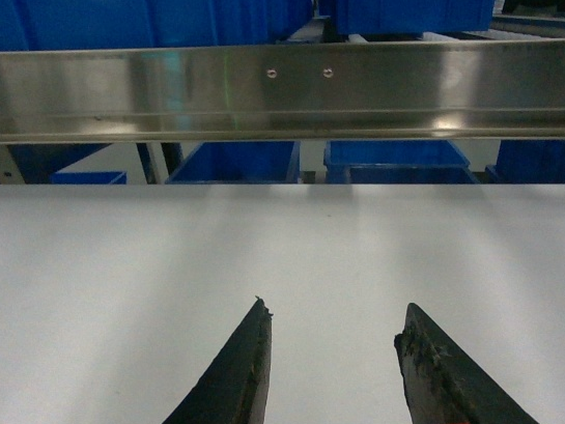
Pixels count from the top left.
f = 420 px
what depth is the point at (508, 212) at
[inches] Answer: 18.6 inches from the camera.
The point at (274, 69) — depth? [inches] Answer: Roughly 16.5 inches from the viewpoint.
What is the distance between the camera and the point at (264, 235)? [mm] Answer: Estimated at 462 millimetres.
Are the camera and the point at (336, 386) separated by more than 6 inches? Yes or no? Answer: Yes.
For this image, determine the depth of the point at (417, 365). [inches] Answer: Its depth is about 3.3 inches.
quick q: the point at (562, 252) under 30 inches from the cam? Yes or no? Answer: Yes.
